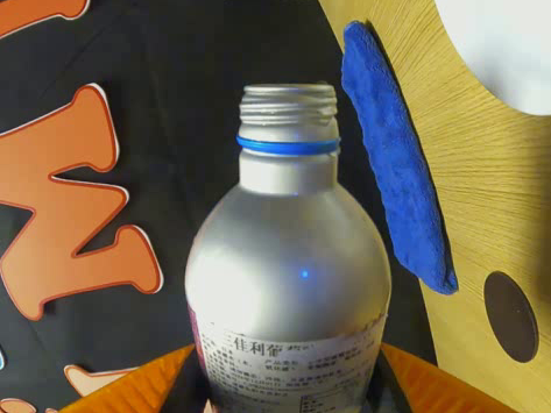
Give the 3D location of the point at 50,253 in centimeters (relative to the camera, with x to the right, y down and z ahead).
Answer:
(-37.2, 8.9, 53.2)

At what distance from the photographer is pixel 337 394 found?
10.1 centimetres

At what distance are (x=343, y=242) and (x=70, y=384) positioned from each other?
73.6 centimetres

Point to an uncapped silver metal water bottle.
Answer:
(288, 286)

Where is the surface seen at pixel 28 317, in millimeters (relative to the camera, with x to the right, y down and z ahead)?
(-452, 231, 544)

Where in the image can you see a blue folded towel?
(397, 163)

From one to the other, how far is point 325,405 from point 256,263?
0.059m

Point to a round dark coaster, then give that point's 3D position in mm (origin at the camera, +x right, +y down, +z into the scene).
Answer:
(510, 317), at (213, 115, 276)

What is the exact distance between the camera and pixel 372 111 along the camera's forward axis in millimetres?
443

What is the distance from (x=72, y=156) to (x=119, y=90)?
14.0cm

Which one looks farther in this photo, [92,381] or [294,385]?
[92,381]

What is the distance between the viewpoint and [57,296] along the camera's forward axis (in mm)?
541

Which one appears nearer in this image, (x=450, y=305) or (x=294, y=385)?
(x=294, y=385)

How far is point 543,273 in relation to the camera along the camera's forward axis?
0.213 m

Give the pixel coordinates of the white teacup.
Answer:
(517, 0)

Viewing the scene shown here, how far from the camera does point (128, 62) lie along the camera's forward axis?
0.521 meters

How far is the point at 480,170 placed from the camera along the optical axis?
0.268m

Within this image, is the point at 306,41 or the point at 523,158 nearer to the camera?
the point at 523,158

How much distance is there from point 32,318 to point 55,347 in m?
0.074

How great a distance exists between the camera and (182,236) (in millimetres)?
546

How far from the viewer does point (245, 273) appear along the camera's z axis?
0.092 meters
